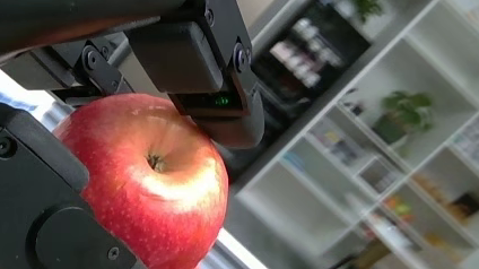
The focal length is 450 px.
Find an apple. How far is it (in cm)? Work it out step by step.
Position in the image: (154, 185)
Opposite edges: (84, 106), (212, 244)
Size in pixels = √((212 − 84)² + (244 − 106)²) = 188 px
Physical size ≈ 6.3 cm
Depth = focal length × physical size / size in pixels = 450 × 6.3 / 188 = 15.1 cm
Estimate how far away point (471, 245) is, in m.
3.460
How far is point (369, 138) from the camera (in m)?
3.545
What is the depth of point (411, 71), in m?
3.508
